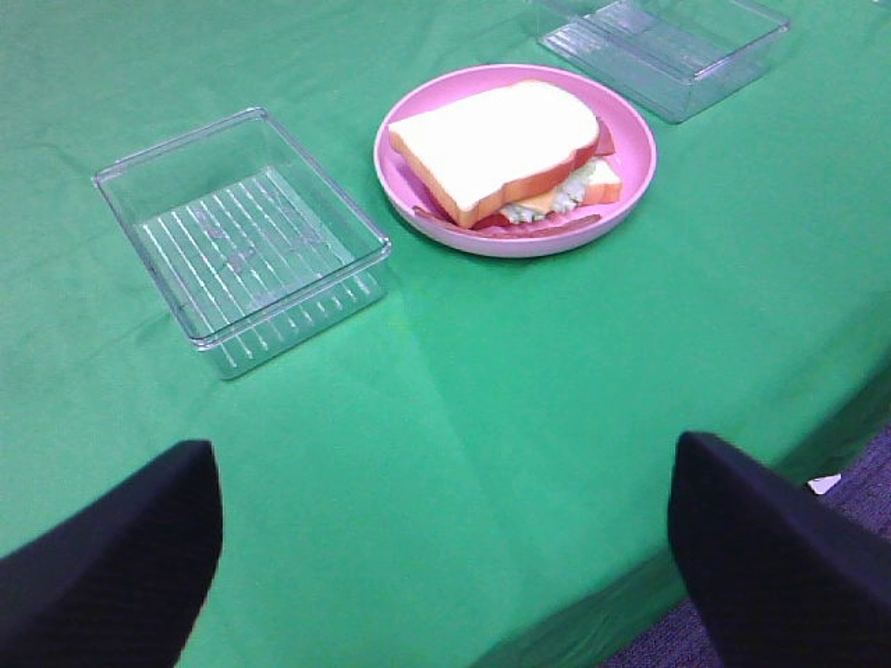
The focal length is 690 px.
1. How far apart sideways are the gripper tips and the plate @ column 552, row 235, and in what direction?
3.1 in right.
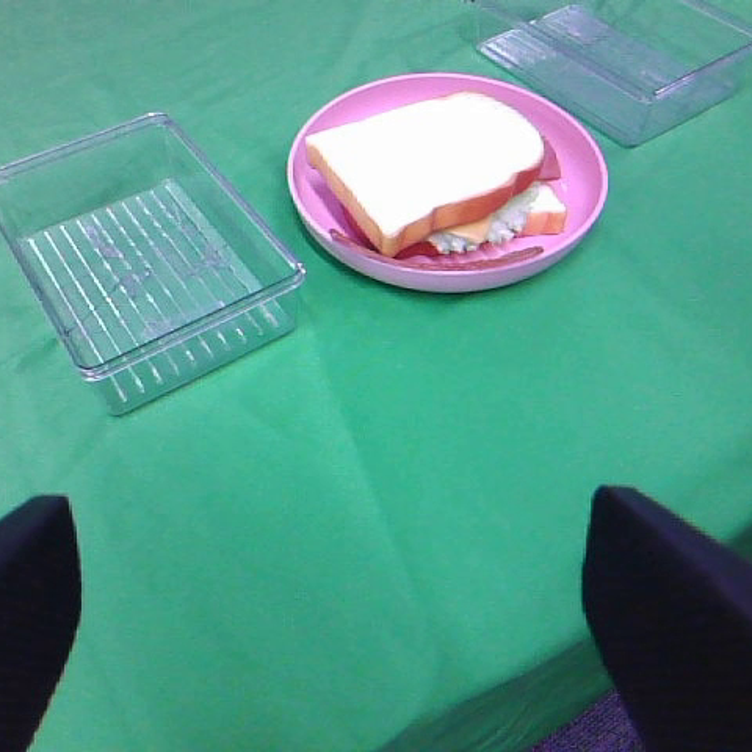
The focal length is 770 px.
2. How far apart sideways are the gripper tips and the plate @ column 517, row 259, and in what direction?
4.7 in right.
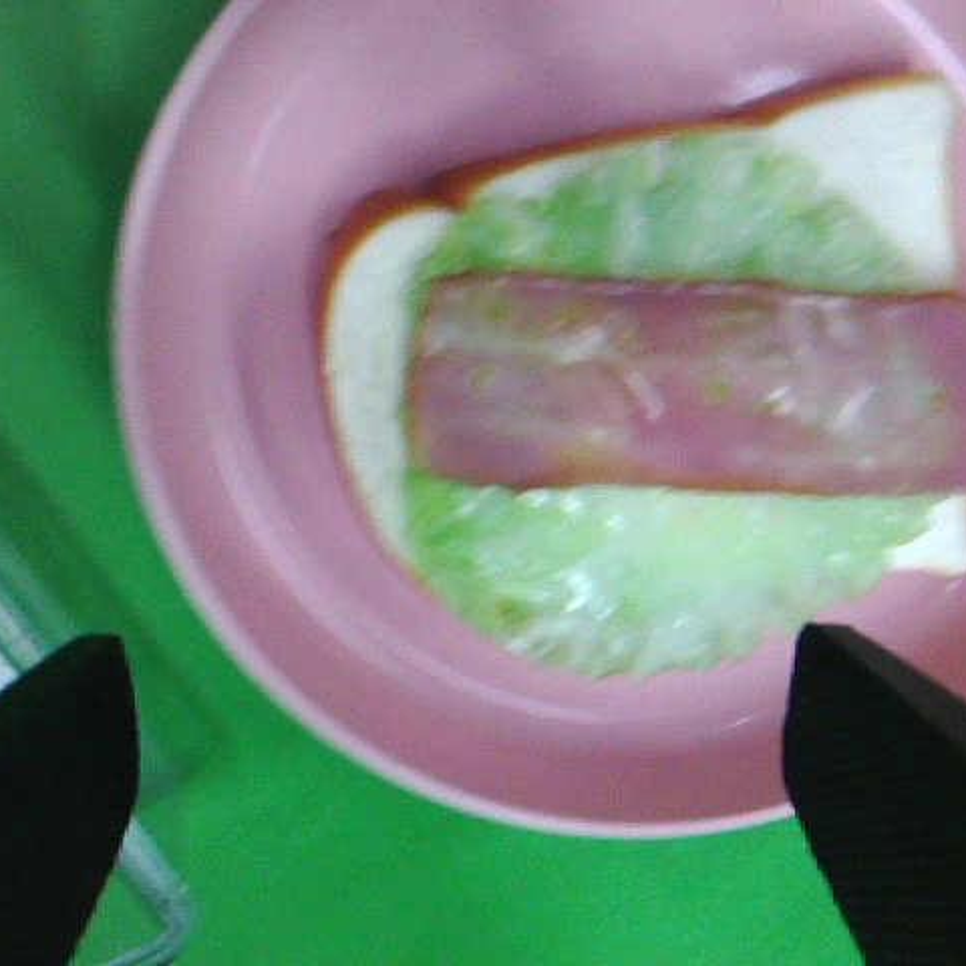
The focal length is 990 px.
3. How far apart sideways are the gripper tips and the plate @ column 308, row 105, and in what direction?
1.0 in left.
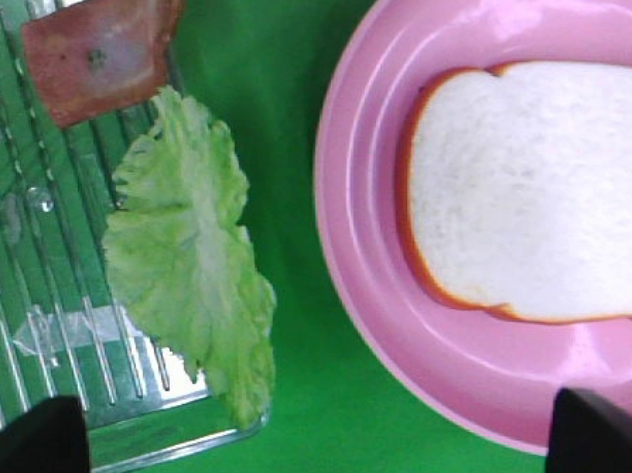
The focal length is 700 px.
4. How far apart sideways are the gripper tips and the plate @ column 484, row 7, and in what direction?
2.7 in right.
